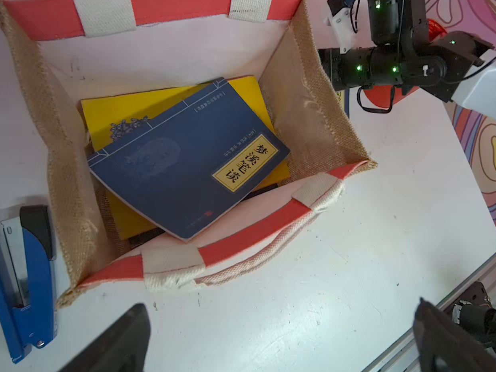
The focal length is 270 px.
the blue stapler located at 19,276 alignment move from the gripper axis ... left by 11.4 inches / down by 5.8 inches
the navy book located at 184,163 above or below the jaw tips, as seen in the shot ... above
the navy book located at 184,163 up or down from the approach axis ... down
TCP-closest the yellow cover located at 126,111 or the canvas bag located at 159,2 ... the canvas bag
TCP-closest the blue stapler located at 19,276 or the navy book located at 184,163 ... the navy book
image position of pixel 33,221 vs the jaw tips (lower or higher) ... higher
